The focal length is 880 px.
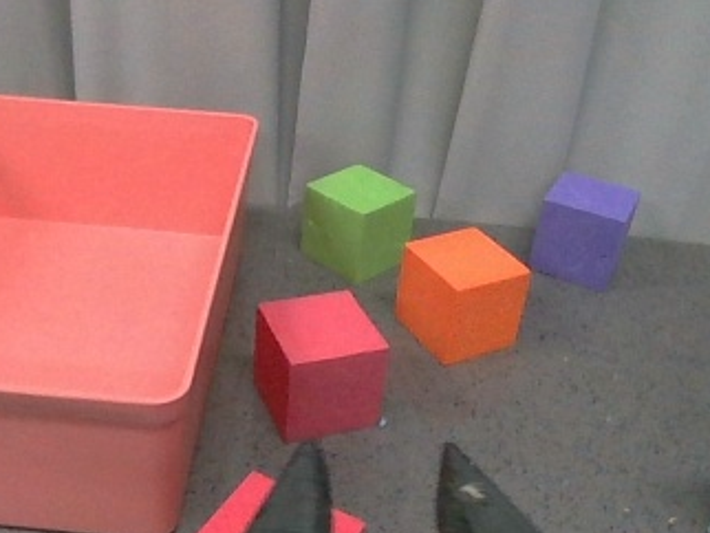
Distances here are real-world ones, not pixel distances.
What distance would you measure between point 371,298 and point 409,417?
0.430 ft

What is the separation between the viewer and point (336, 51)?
676 millimetres

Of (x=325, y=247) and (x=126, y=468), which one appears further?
(x=325, y=247)

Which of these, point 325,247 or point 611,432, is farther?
point 325,247

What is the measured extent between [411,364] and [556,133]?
0.795 feet

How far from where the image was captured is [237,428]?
50.4 centimetres

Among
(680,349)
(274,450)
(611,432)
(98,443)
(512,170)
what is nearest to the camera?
(98,443)

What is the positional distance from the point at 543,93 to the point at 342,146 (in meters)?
0.159

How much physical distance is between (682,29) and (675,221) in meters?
0.160

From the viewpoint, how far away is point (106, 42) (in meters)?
0.689

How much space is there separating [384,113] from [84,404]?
0.413 metres

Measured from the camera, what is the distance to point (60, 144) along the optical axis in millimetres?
652

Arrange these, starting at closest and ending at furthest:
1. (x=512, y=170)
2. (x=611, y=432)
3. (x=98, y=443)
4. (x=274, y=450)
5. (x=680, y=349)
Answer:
(x=98, y=443) < (x=274, y=450) < (x=611, y=432) < (x=680, y=349) < (x=512, y=170)

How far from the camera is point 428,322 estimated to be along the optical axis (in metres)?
0.585

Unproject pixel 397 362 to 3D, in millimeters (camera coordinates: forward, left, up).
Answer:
(578, -27, -63)

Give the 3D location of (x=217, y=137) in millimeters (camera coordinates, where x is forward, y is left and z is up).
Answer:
(652, 103, 95)

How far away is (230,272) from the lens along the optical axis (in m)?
0.546

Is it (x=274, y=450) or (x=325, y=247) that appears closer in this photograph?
(x=274, y=450)

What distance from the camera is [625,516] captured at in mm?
480

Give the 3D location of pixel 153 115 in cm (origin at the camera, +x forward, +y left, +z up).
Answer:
(64.2, 14.8, 11.0)

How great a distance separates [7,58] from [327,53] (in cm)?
25.8

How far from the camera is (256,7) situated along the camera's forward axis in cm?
66.8

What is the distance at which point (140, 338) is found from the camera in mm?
570
